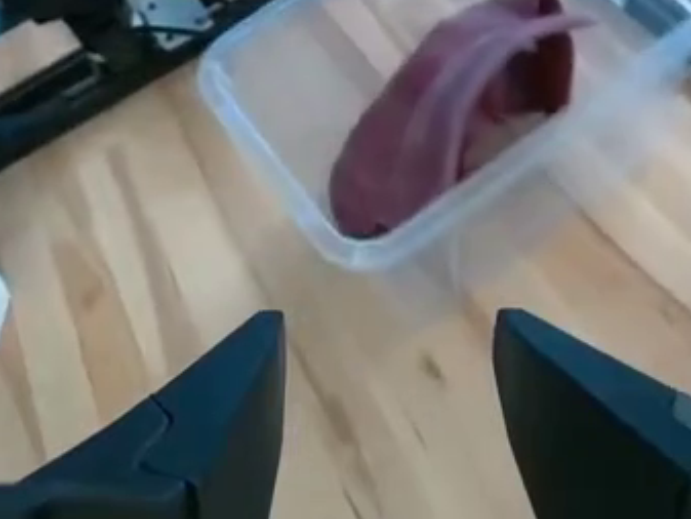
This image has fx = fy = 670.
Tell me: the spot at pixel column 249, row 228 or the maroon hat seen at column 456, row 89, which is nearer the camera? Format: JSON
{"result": "maroon hat seen at column 456, row 89"}
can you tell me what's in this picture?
a dark two-fingered gripper is over a wood surface, near a clear plastic container with a soft maroon item in it and part of some black equipment in the corner.
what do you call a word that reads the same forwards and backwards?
it's called a palindrome, like 'level'.
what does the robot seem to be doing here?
it looks like it's putting a soft item into a container or taking it out.
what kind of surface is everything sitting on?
a light wooden tabletop
